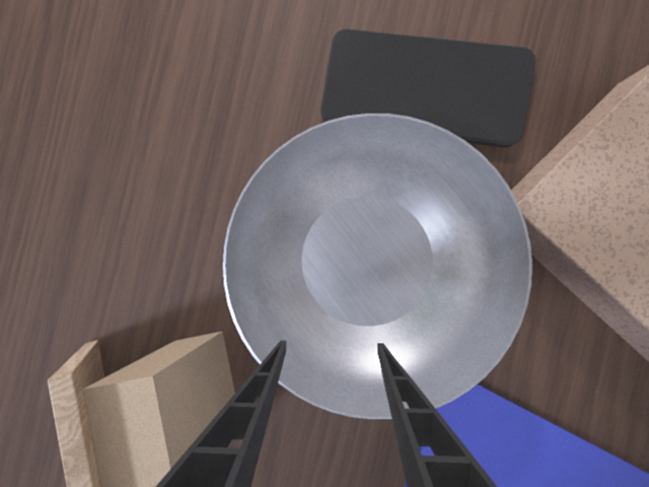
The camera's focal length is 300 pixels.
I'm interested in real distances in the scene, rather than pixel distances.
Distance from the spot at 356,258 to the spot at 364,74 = 140 mm
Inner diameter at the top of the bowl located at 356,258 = 172 mm
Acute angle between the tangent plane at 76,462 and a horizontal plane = 39 deg
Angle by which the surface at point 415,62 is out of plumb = 90 deg
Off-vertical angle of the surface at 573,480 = 72 deg
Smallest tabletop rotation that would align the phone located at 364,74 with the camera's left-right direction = 10 deg
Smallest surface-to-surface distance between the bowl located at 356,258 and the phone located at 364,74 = 33 mm
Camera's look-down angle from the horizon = 85 deg
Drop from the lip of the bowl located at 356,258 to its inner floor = 54 mm
